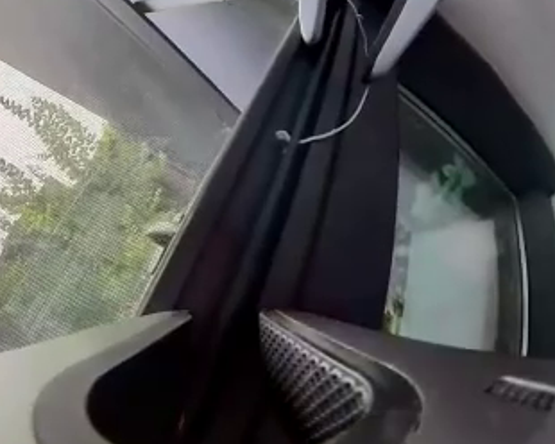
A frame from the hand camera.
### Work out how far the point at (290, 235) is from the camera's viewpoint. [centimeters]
12.7 cm.

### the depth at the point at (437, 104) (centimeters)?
48.6 cm.

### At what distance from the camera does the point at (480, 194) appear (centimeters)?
63.1 cm.

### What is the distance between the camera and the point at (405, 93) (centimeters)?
48.3 cm.

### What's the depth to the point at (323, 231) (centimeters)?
13.7 cm.

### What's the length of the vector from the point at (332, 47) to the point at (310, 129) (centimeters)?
11.2 cm.

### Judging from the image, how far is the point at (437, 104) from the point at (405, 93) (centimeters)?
7.3 cm.

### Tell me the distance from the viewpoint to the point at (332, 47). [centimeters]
19.8 cm.

